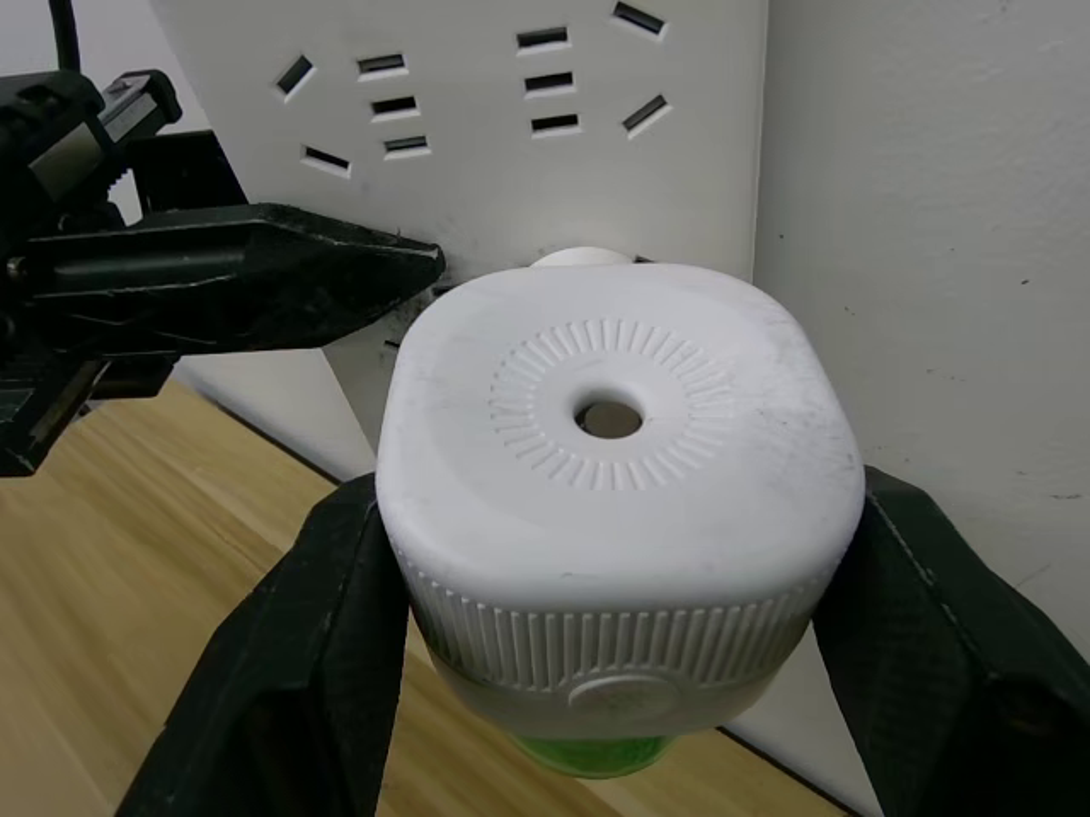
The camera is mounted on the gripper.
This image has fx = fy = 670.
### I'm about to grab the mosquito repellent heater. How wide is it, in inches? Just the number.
2.1

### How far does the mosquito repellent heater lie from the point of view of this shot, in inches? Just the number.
2.9

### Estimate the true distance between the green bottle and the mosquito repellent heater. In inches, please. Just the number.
1.8

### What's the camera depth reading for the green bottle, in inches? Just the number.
3.6

